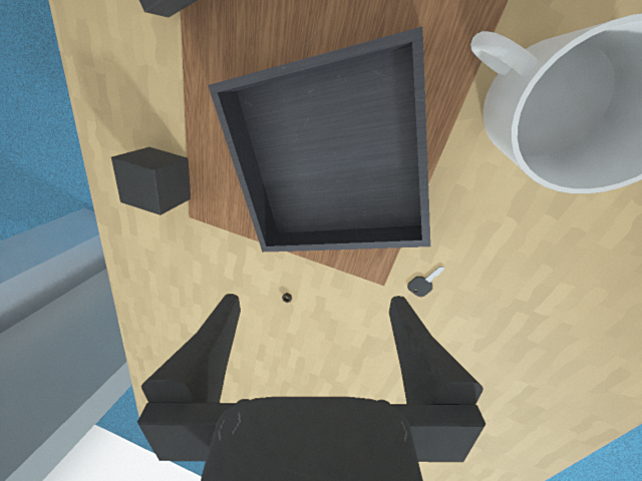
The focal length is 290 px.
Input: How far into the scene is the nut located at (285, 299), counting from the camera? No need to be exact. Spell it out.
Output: Seventeen inches.
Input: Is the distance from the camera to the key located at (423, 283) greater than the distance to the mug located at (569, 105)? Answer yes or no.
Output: Yes.
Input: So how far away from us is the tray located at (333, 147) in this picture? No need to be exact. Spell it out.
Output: Twelve inches.
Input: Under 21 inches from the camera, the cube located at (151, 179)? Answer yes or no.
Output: Yes.
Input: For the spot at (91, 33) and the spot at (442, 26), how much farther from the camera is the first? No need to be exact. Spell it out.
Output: Three inches.
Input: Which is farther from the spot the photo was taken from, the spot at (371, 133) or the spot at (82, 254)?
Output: The spot at (82, 254).
